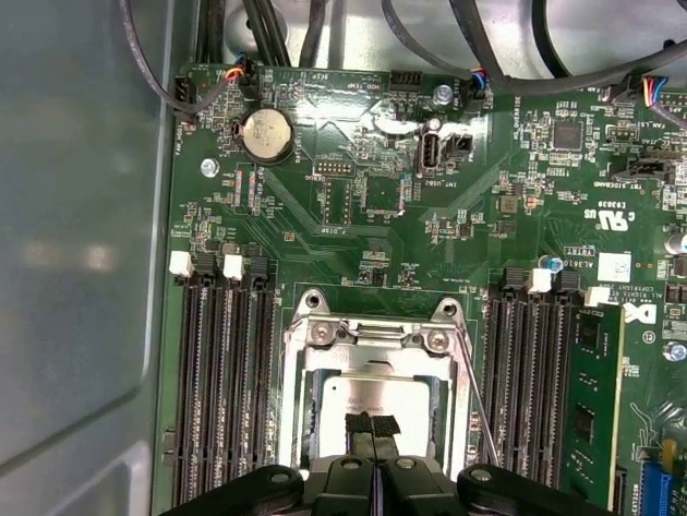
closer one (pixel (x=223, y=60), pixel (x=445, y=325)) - pixel (x=445, y=325)
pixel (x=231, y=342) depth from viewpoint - 17.6 centimetres
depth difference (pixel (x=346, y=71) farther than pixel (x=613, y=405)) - 3.8 centimetres
